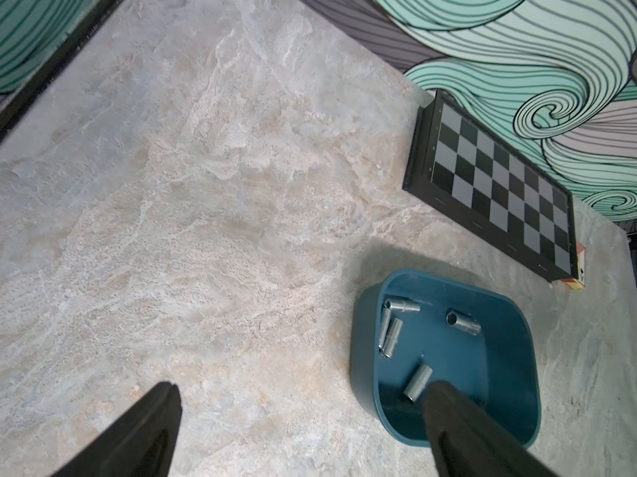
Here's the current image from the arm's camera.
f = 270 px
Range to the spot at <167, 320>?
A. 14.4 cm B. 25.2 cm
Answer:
B. 25.2 cm
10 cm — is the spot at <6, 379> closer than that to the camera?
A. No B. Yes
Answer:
A. No
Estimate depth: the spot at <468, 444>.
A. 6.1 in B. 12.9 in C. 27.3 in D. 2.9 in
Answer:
D. 2.9 in
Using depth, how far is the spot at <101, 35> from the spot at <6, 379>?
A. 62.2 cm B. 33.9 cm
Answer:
B. 33.9 cm
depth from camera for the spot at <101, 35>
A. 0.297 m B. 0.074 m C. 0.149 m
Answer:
A. 0.297 m
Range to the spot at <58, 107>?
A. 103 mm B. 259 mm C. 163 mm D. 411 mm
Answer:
B. 259 mm
